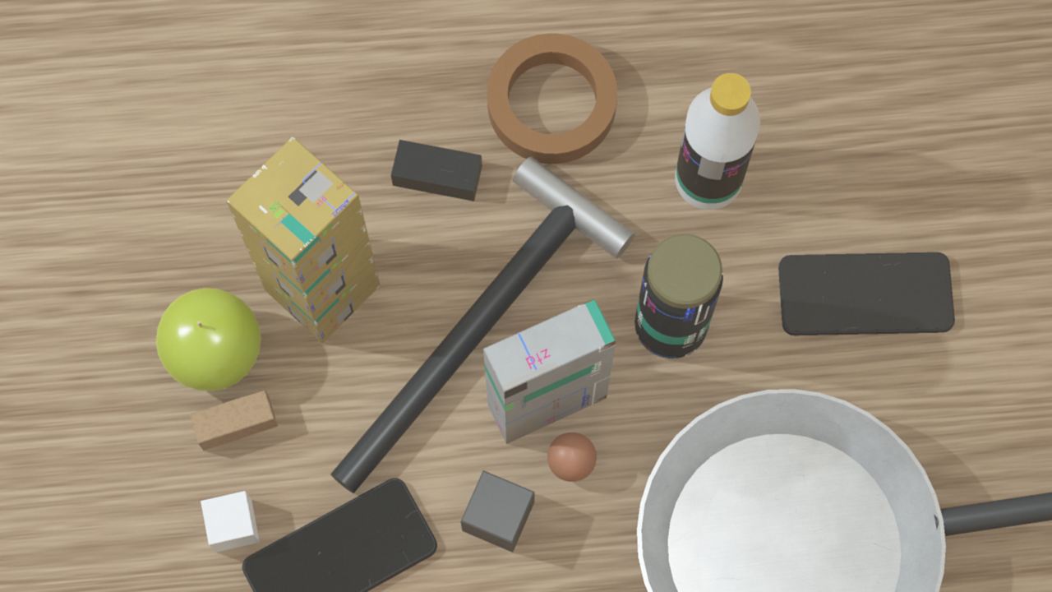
| the jar at (x=678, y=296) z distance from camera | 1.42 m. |
| the jar at (x=678, y=296) to the block at (x=230, y=521) dist | 0.39 m. |
| camera-to-block at (x=230, y=521) distance | 1.49 m. |
